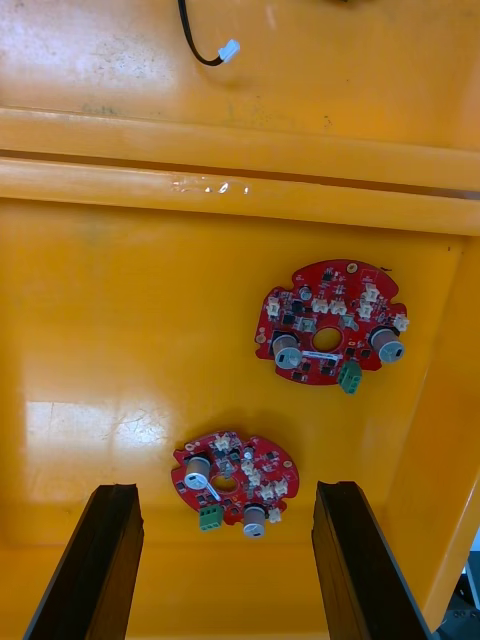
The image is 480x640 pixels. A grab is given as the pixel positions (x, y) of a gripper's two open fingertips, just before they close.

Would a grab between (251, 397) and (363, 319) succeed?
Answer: No

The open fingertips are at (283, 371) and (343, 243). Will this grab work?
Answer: Yes

